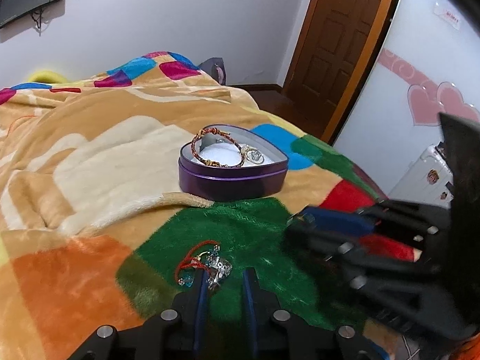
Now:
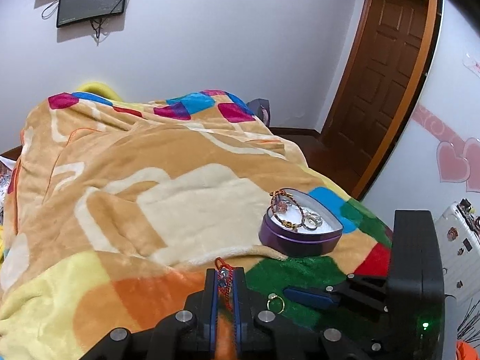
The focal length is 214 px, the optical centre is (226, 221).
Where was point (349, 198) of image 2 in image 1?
[304, 134]
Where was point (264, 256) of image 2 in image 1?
[183, 206]
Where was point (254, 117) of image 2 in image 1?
[199, 72]
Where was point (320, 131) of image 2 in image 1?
[282, 85]
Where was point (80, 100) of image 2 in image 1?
[18, 91]
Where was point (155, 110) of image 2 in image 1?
[95, 83]
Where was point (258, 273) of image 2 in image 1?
[174, 226]
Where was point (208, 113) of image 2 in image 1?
[150, 75]
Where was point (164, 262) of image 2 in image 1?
[70, 231]
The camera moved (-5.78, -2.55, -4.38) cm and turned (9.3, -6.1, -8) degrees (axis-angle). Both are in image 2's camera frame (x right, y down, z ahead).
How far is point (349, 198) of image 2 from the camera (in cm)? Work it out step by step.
In image 1: (304, 134)
Lens distortion: too large to triangulate
Estimated depth: about 36.1 cm
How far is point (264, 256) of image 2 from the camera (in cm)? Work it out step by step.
In image 1: (183, 206)
Lens distortion: small
Without the rotation = (183, 206) rotated by (-9.3, 6.1, 8) degrees = (206, 237)
Shift in x = 206 - 264 = -58 px
Pixels from centre = 206 - 226 = -20 px
Depth = (focal length * move right - pixels from centre * move ahead) / shift = (214 * (-5.78) - (-20) * (-4.38)) / (-58) = (-1236.92 - 87.6) / (-58) = -1324.52 / (-58) = 22.8 cm
